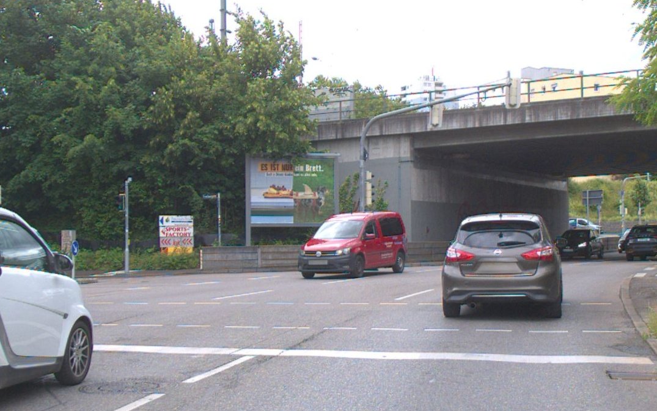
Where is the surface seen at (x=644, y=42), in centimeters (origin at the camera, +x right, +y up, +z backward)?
(514, 252, -1589)

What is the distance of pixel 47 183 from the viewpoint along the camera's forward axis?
43835mm

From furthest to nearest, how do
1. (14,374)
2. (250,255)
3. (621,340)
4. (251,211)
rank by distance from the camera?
1. (251,211)
2. (250,255)
3. (621,340)
4. (14,374)

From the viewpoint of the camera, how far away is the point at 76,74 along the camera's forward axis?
4139cm

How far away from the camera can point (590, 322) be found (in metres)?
13.8

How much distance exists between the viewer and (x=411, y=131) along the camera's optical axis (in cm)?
4389

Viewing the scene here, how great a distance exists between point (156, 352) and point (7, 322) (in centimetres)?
365

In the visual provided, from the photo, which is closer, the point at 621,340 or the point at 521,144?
the point at 621,340

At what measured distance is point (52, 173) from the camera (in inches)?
1618

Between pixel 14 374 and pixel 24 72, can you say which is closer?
pixel 14 374

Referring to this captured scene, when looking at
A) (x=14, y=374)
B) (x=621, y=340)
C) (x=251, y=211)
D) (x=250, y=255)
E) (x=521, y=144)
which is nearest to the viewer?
(x=14, y=374)

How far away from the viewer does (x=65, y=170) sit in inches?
1650

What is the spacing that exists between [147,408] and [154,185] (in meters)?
33.2

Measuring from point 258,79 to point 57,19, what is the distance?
1041cm

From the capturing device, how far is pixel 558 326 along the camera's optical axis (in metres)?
13.3

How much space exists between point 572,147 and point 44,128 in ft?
78.3

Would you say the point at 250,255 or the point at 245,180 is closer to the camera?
the point at 250,255

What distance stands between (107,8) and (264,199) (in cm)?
1104

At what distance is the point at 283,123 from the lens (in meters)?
39.8

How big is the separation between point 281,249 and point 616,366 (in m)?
27.6

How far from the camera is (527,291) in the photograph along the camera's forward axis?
13681mm

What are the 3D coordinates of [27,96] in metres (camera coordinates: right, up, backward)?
(-12.31, 4.26, -40.79)

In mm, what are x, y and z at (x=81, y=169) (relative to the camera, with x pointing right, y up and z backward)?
(-10195, 1399, -41160)
